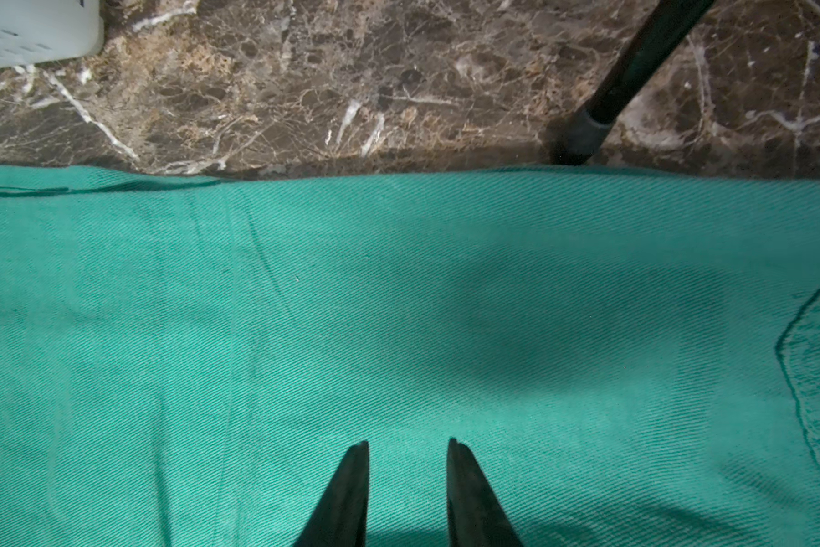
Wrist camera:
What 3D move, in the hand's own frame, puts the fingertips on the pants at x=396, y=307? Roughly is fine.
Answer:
Left by 0.00 metres, then up by 0.01 metres, then forward by 0.07 metres.
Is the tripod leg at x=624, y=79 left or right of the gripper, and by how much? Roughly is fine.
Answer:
Right by 0.08 metres.
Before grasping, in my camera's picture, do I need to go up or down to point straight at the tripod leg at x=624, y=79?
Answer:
Up.
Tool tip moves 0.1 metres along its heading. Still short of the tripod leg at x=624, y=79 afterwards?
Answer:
No.
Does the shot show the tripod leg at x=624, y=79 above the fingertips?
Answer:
Yes.
